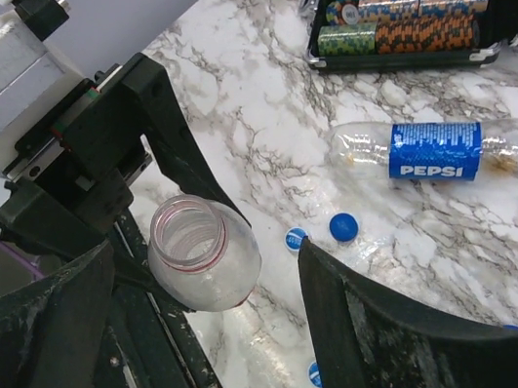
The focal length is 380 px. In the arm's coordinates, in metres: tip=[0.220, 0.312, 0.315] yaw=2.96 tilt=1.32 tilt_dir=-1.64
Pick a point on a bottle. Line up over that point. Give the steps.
Bottle: at (445, 151)
Spot straight below the gripper: (327, 327)
Gap right in the picture ≈ 0.137 m
Gap up in the picture ≈ 0.144 m
Picture right, in the arm's axes = (cos(yaw), sin(yaw)) = (cos(2.96), sin(2.96)) = (-0.984, 0.181)
Picture up, in the arm's axes = (-sin(yaw), cos(yaw)) = (-0.181, -0.984)
Move = gap right × picture right + gap up × picture up = 0.137 × (-0.984, 0.181) + 0.144 × (-0.181, -0.984) = (-0.161, -0.117) m
Goal = tip + move = (0.220, 0.312) + (-0.161, -0.117) = (0.059, 0.195) m
Length of the move = √((-0.161)² + (-0.117)²) = 0.199 m
Lined up to begin with (within 0.02 m)? 0.199 ≥ 0.02, so no
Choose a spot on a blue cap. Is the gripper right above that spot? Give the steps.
Blue cap: at (342, 224)
Spot straight below the gripper: (327, 327)
Gap right in the picture ≈ 0.032 m
Gap up in the picture ≈ 0.103 m
Picture right, in the arm's axes = (cos(yaw), sin(yaw)) = (cos(2.96), sin(2.96)) = (-0.984, 0.181)
Picture up, in the arm's axes = (-sin(yaw), cos(yaw)) = (-0.181, -0.984)
Move = gap right × picture right + gap up × picture up = 0.032 × (-0.984, 0.181) + 0.103 × (-0.181, -0.984) = (-0.050, -0.096) m
Goal = tip + move = (0.220, 0.312) + (-0.050, -0.096) = (0.170, 0.216) m
Length of the move = √((-0.050)² + (-0.096)²) = 0.108 m
Lined up (within 0.02 m)? 0.108 ≥ 0.02, so no
